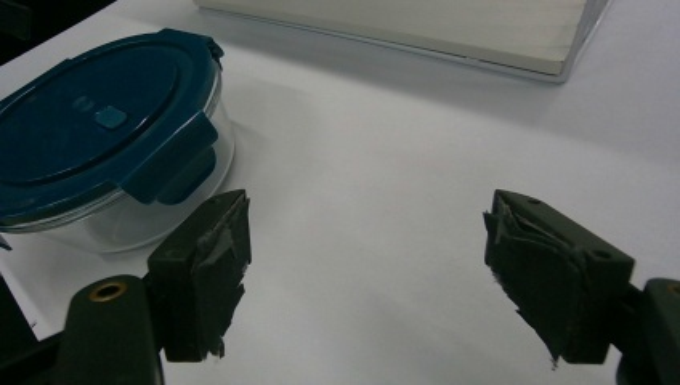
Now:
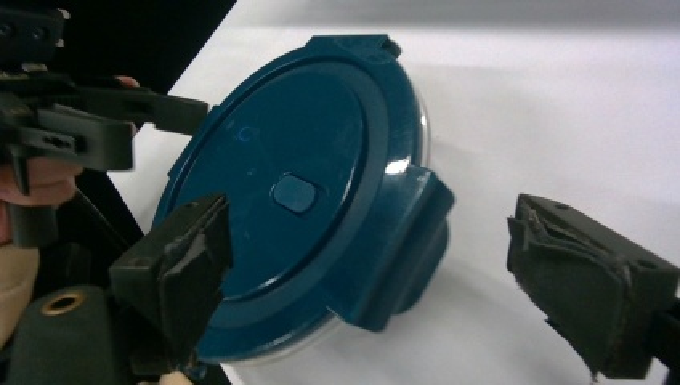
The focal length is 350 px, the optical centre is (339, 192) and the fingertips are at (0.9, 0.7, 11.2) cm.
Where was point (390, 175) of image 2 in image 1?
[177, 113]
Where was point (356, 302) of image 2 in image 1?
[128, 173]
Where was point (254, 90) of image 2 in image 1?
[107, 54]
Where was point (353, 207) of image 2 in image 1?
[148, 130]
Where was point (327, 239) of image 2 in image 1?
[123, 146]
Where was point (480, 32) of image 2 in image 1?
[296, 66]
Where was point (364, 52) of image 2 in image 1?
[194, 45]
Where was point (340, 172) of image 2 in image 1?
[147, 108]
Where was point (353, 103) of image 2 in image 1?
[173, 72]
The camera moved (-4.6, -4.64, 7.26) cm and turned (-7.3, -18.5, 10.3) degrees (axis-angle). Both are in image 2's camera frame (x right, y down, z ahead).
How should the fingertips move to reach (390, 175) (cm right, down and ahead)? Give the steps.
In image 1: (177, 113)
Lens distortion: small
With the camera's turn undone = (177, 113) rotated by (7.3, 18.5, -10.3) degrees = (283, 93)
Disparity in x = 283 - 390 = -107 px
Pixels from centre = 283 - 339 = -56 px
Depth = (focal length * move right - pixels from centre * move ahead) / disparity = (350 * (-4.6) - (-56) * 7.26) / (-107) = (-1610 - (-406.56)) / (-107) = -1203.44 / (-107) = 11.2 cm
Right of the camera = (x - centre x) * depth / focal length = (390 - 339) * 11.2 / 350 = 1.6 cm
Down from the camera = (y - centre y) * depth / focal length = (175 - 192) * 11.2 / 350 = -0.5 cm
Offset = (right, down, depth) - fingertips = (1.6, -0.5, 11.2) - (0.9, 0.7, 11.2) = (0.7, -1.2, 0.0) cm
Would closing now pinch that exact spot? maybe
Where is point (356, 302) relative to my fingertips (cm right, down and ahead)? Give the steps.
In image 1: (128, 173)
Lens distortion: small
With the camera's turn undone = (128, 173) rotated by (7.3, 18.5, -10.3) degrees = (256, 157)
Disparity in y = 157 - 302 = -145 px
Pixels from centre = 157 - 192 = -35 px
Depth = (focal length * move down - pixels from centre * move ahead) / disparity = (350 * (-4.64) - (-35) * 7.26) / (-145) = (-1624 - (-254.1)) / (-145) = -1369.9 / (-145) = 9.4 cm
Right of the camera = (x - centre x) * depth / focal length = (356 - 339) * 9.4 / 350 = 0.5 cm
Down from the camera = (y - centre y) * depth / focal length = (302 - 192) * 9.4 / 350 = 3.0 cm
Offset = (right, down, depth) - fingertips = (0.5, 3.0, 9.4) - (0.9, 0.7, 11.2) = (-0.4, 2.3, -1.8) cm
Would closing now pinch that exact spot? maybe
